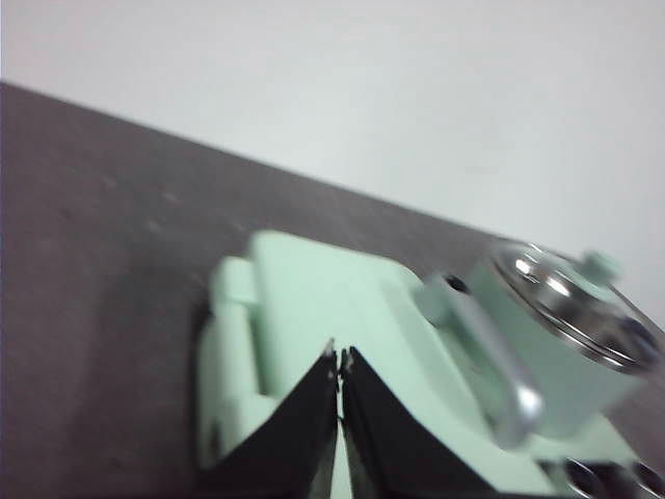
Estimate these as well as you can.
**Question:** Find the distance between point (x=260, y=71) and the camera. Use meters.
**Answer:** 0.668 m

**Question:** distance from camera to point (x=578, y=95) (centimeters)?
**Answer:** 83.7 cm

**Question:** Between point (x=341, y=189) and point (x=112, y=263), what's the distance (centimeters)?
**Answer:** 46.2 cm

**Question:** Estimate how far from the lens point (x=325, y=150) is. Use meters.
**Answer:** 0.770 m

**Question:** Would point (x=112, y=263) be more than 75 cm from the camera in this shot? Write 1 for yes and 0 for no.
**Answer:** 0

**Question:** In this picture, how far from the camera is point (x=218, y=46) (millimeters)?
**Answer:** 635 mm

